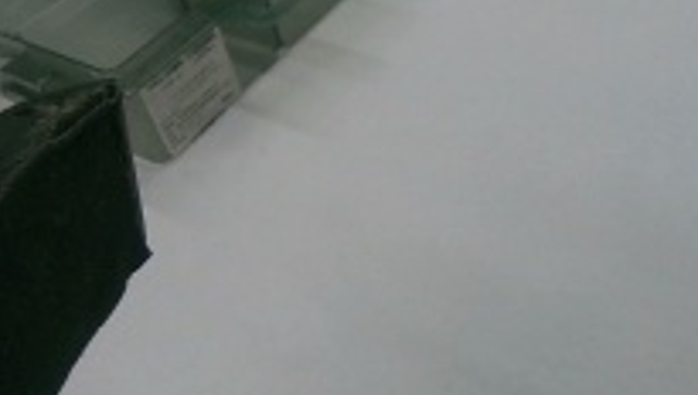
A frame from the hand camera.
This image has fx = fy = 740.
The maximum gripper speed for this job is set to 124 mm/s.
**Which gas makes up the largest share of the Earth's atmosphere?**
Nitrogen.

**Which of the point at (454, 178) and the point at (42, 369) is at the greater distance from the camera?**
point at (454, 178)

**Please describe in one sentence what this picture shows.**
The picture shows a mostly bare, pale surface with a dark, rough-edged object at the left and part of a translucent greenish container bearing a printed label at the upper left.

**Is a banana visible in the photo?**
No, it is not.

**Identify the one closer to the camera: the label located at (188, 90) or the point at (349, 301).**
point at (349, 301)

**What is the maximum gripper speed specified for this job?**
The maximum gripper speed is 124 mm/s.

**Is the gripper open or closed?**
This cannot be determined from the photo.

